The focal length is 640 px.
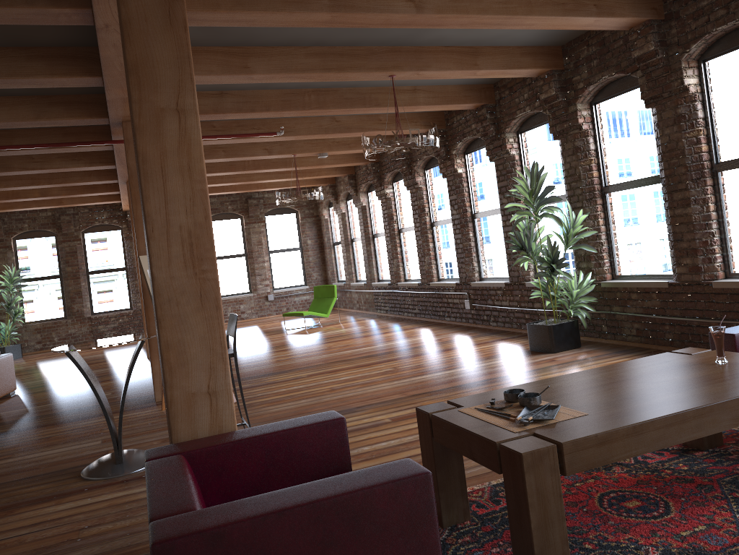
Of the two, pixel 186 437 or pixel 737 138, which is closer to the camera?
pixel 186 437

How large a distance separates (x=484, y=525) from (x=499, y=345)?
5.07 metres

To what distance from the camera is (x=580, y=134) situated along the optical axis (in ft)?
23.8

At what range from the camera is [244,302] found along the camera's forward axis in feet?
54.1

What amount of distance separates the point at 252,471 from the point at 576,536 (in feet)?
4.57

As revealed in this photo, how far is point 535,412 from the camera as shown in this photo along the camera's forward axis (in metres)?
2.70

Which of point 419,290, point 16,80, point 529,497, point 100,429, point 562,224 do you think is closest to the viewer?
point 529,497

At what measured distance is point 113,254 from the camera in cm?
1564

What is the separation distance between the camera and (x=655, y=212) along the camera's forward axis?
257 inches

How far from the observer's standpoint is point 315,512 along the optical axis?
190 cm

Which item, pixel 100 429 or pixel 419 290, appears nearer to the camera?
pixel 100 429

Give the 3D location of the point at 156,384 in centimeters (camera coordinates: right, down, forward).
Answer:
(-232, 148, 696)

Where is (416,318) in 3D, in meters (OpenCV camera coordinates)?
(0.87, 1.32, 11.97)

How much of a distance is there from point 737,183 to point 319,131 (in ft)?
18.1

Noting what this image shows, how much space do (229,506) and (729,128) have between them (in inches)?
216

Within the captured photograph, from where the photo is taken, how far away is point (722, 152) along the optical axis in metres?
5.75

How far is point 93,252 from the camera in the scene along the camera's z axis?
15.5 m

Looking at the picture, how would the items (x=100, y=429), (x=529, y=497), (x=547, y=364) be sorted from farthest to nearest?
(x=547, y=364), (x=100, y=429), (x=529, y=497)

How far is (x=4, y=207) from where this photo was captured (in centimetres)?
1303

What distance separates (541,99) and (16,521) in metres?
6.41

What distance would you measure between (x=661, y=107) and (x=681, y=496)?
166 inches

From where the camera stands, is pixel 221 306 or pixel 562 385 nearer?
pixel 221 306

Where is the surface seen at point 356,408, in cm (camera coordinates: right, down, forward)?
(-11, 139, 553)
